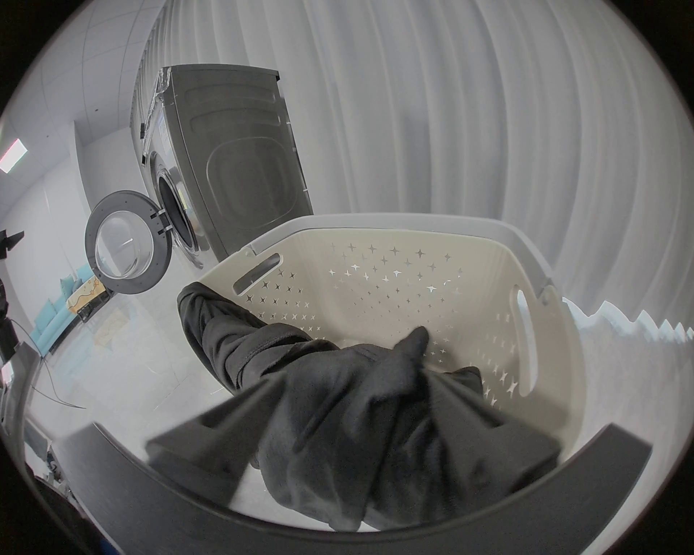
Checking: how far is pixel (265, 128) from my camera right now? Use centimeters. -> ~46.7 cm
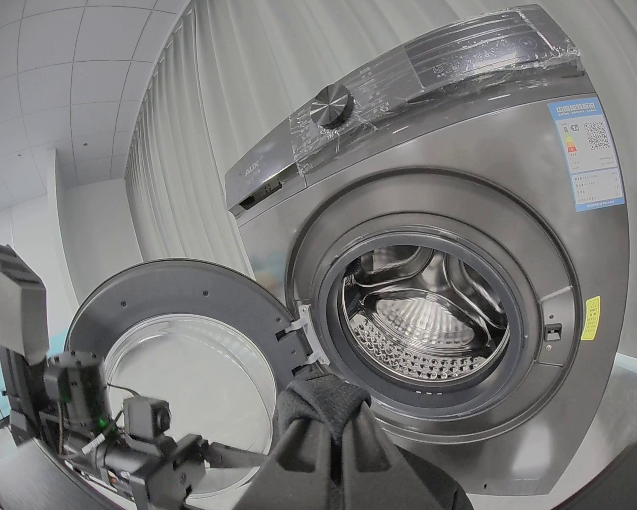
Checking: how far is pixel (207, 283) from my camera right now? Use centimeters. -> ~32.7 cm
